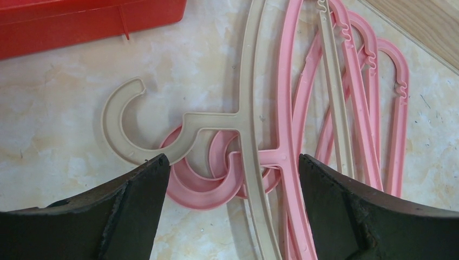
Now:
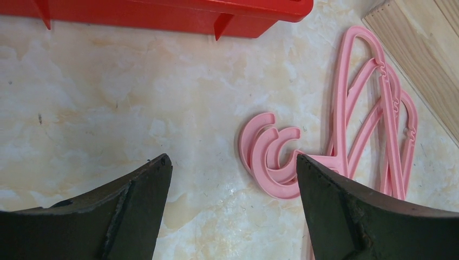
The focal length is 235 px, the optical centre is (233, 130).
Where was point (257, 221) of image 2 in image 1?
[221, 239]
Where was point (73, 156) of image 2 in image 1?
out of view
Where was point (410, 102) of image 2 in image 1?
[394, 50]
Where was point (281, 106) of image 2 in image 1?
[226, 100]
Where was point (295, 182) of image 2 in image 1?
[258, 185]
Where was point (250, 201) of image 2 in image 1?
[208, 219]
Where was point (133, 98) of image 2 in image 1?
[40, 141]
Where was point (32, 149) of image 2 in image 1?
out of view
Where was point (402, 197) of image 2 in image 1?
[401, 167]
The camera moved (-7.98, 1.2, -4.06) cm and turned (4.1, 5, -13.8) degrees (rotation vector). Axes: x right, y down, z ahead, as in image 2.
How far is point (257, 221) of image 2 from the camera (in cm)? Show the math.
In image 1: (221, 239)
Lens distortion: small
With the camera's turn undone = (221, 239) rotated by (-4.1, -5, 13.8) degrees = (171, 253)
Parallax in x = 171 - 257 = -86 px
Pixels from centre = 171 - 233 = -62 px
Depth = (focal length × move right - pixels from centre × move ahead) / parallax = (235 × (-7.98) - (-62) × (-4.06)) / (-86) = (-1875.3 - 251.72) / (-86) = -2127.02 / (-86) = 24.7 cm
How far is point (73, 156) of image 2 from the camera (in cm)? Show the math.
In image 1: out of view, so can't triangulate
Estimated depth ≈ 18.7 cm
